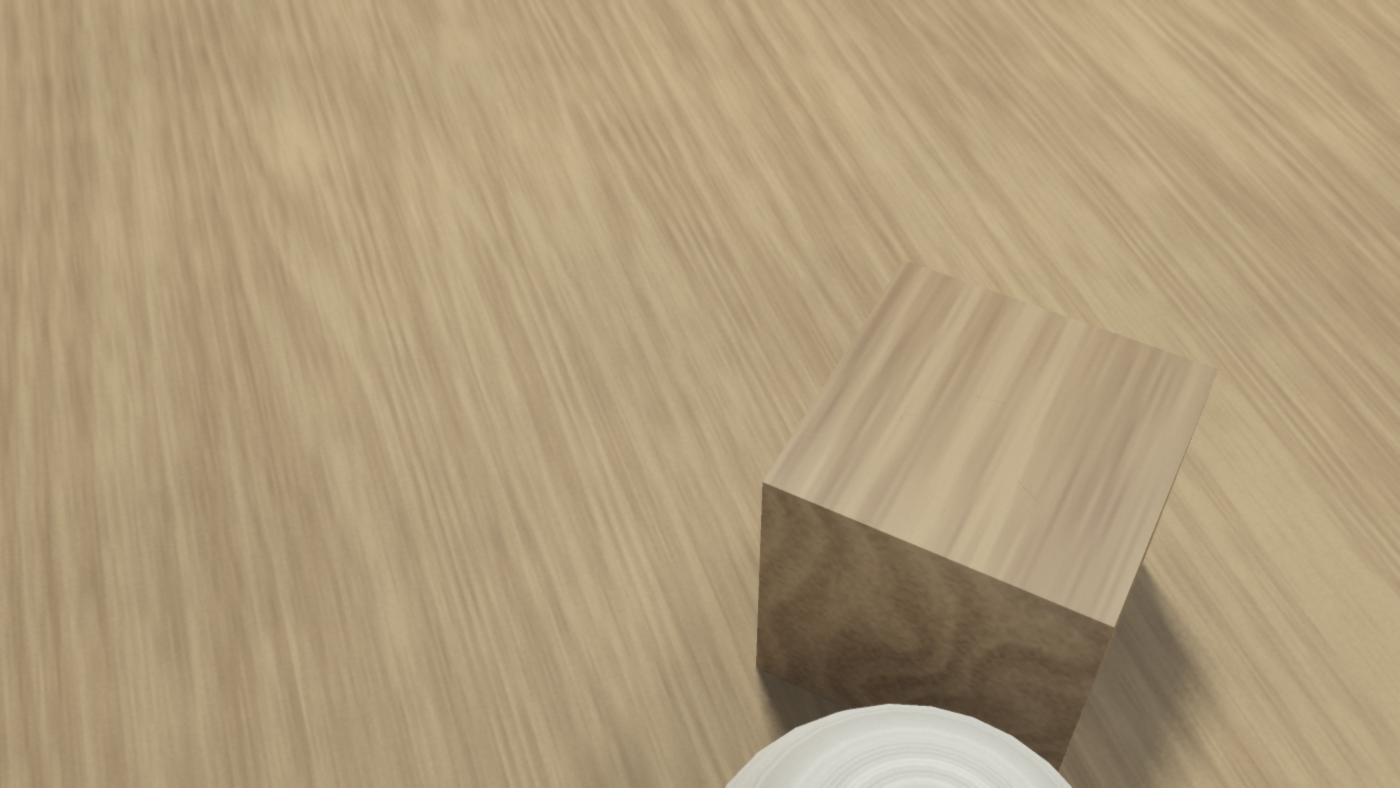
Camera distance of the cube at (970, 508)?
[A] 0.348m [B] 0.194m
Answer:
[B] 0.194m
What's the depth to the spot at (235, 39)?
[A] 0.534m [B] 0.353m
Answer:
[B] 0.353m
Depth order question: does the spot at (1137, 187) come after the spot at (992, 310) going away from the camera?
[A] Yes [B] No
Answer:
[A] Yes
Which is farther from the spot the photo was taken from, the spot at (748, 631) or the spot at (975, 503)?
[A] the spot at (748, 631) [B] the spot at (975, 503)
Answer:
[A] the spot at (748, 631)
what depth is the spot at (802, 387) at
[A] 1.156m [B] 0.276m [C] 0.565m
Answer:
[B] 0.276m
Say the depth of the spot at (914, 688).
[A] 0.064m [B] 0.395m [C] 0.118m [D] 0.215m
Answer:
[D] 0.215m
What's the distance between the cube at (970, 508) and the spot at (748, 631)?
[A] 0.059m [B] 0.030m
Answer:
[A] 0.059m
